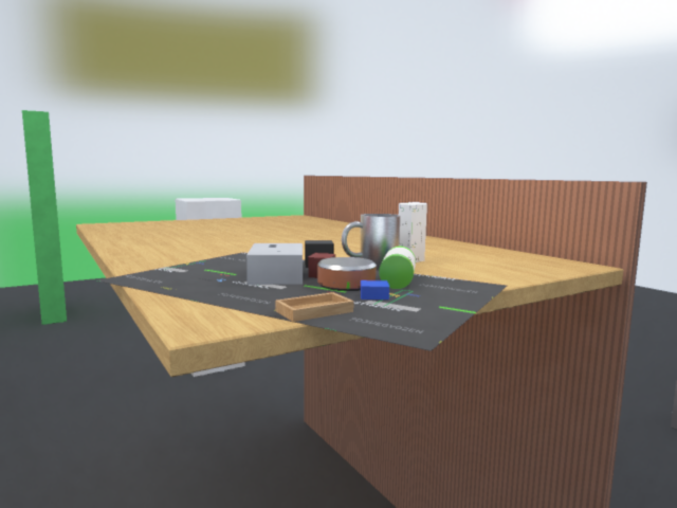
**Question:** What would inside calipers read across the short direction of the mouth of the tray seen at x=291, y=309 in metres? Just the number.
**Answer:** 0.040

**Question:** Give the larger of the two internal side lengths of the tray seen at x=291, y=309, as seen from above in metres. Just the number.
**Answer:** 0.071

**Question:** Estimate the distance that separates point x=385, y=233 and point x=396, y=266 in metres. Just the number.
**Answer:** 0.139

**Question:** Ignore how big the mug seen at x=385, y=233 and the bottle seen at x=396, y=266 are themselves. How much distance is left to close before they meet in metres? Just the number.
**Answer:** 0.010

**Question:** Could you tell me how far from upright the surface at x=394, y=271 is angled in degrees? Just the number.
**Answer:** 0

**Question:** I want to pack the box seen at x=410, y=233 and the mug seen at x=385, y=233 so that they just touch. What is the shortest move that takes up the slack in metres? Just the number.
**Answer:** 0.026

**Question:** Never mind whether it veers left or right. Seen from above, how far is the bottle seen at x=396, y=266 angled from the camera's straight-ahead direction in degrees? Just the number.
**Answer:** 11

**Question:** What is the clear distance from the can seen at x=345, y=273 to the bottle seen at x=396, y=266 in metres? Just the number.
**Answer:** 0.006

